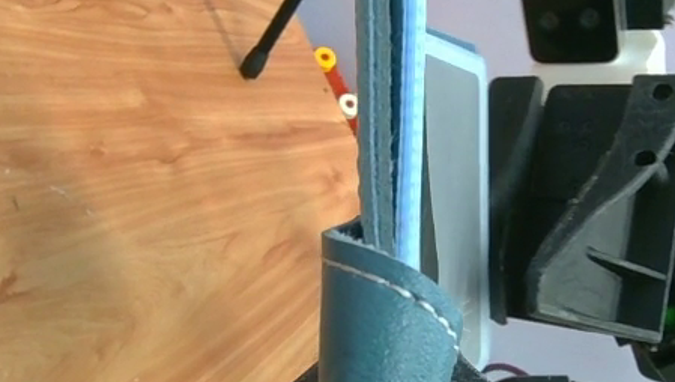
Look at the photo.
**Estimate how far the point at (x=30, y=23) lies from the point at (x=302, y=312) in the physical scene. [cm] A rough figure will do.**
Approximately 26 cm.

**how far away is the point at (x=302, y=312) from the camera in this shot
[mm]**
Approximately 502 mm.

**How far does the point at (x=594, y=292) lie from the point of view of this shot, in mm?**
Approximately 202 mm.

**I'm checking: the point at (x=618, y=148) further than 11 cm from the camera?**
Yes.

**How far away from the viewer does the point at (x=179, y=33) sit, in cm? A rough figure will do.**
Approximately 53 cm.

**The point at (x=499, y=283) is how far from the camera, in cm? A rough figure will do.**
Approximately 23 cm.

